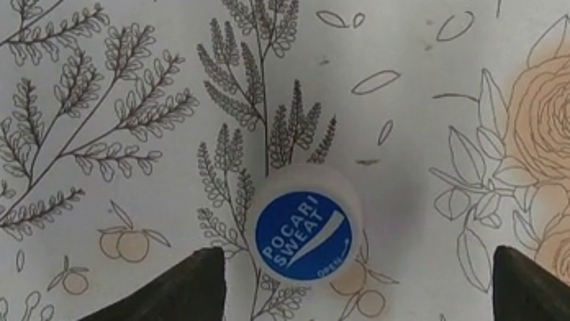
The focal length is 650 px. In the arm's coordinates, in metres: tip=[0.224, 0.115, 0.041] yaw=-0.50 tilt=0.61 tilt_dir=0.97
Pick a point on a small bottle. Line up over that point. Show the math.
Small bottle: pixel (305, 217)
Where the gripper would land: (353, 238)
Error right in the picture ~ -0.011 m
Error up in the picture ~ 0.006 m
Picture right, in the arm's axes = (cos(yaw), sin(yaw)) = (cos(-0.50), sin(-0.50)) = (0.878, -0.479)
Picture up, in the arm's axes = (-sin(yaw), cos(yaw)) = (0.479, 0.878)
Move = error right * picture right + error up * picture up = -0.011 * (0.878, -0.479) + 0.006 * (0.479, 0.878) = (-0.007, 0.011) m
Target = tip + move = (0.224, 0.115) + (-0.007, 0.011) = (0.217, 0.126) m
Length of the move = sqrt((-0.007)**2 + 0.011**2) = 0.013 m
Already lined up (within 0.02 m)? 0.013 < 0.02, so yes
